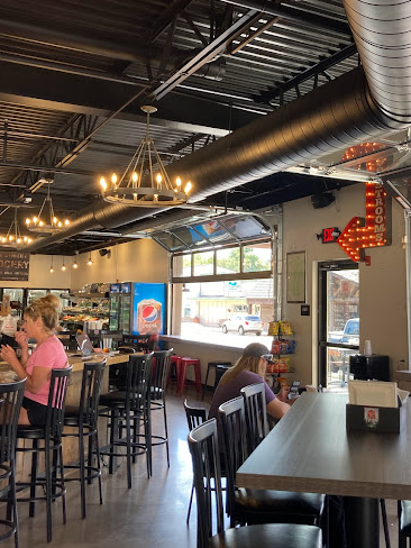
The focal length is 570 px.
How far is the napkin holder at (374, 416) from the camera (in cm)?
294.3
